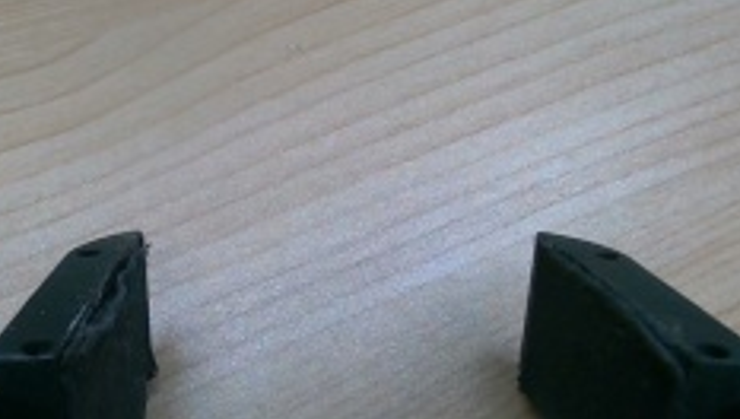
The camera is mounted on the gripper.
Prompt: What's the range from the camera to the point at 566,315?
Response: Approx. 8.5 centimetres

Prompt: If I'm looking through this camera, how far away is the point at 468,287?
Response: Approx. 11.9 centimetres

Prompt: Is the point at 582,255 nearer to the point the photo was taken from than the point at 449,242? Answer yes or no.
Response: Yes

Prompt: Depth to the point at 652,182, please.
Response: Approx. 13.6 centimetres

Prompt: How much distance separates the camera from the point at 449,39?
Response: Approx. 15.1 centimetres

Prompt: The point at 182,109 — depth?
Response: Approx. 13.3 centimetres

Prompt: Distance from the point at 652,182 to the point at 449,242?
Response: Approx. 4.1 centimetres

